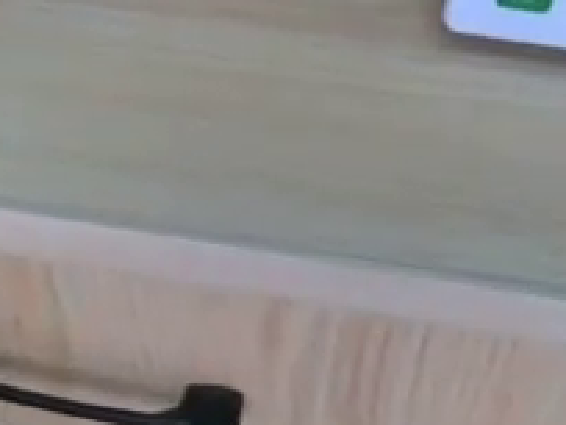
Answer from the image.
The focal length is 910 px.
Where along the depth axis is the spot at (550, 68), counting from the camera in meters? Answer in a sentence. Looking through the camera, the spot at (550, 68) is about 0.326 m away.
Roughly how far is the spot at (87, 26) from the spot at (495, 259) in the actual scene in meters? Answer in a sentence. The spot at (495, 259) lies at a distance from the spot at (87, 26) of about 0.168 m.
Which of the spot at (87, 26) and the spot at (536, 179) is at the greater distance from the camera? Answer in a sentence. Comparing how far the spot at (87, 26) and the spot at (536, 179) are from the camera, the farther is the spot at (87, 26).
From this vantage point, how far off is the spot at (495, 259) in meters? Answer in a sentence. The range from the camera to the spot at (495, 259) is 0.274 m.
